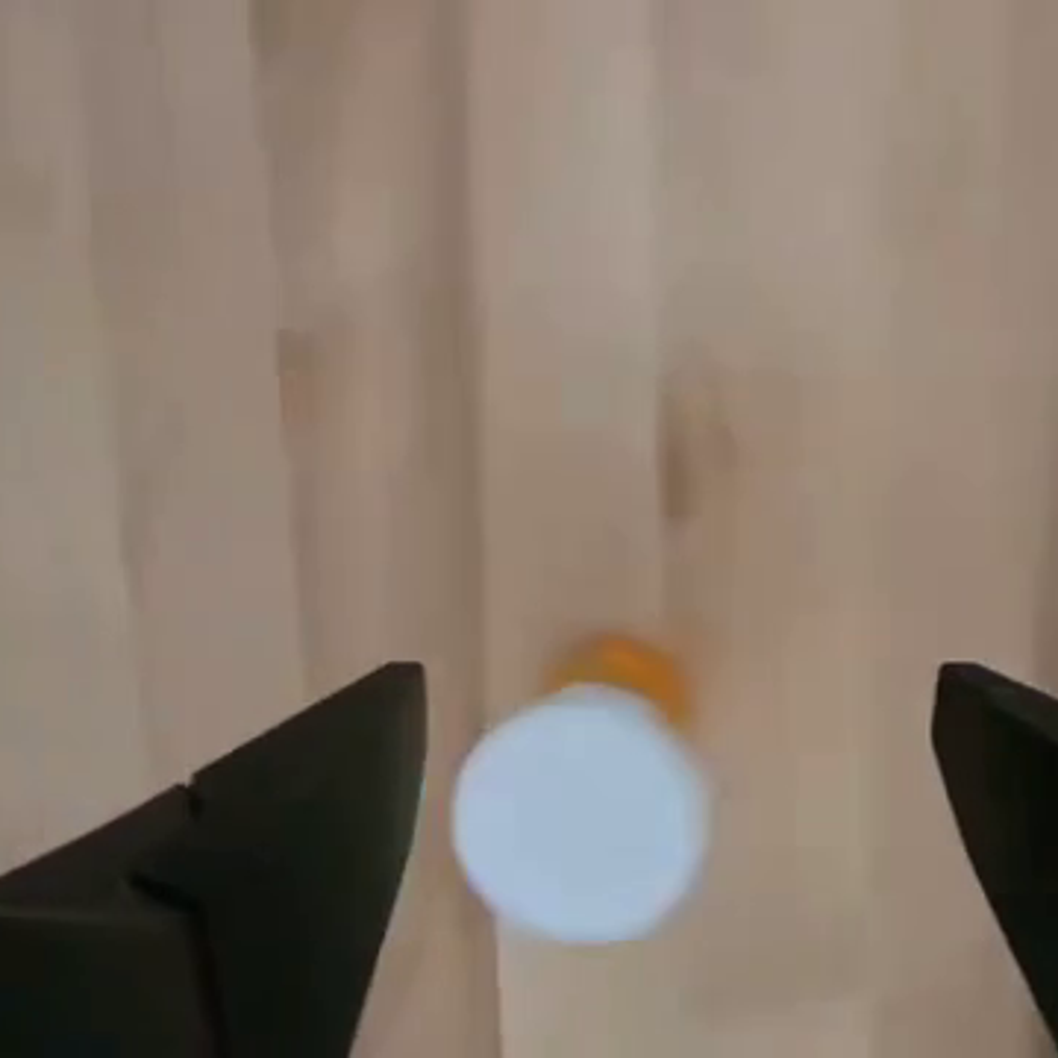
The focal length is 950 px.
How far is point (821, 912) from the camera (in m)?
0.232
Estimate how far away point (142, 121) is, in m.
0.223
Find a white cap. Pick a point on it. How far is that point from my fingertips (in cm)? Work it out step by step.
Where the fingertips would meet: at (696, 697), depth ~ 10.9 cm
White cap: at (580, 803), depth ~ 16.4 cm
Ahead = object depth - fingertip depth = 16.4 - 10.9 = 5.5 cm
Right of the fingertips ~ -1.5 cm
Down from the fingertips ~ 2.8 cm
Distance = sqrt(ahead**2 + right**2 + down**2) = sqrt(5.5**2 + (-1.5)**2 + 2.8**2) = 6.4 cm
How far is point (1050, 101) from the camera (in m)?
0.202
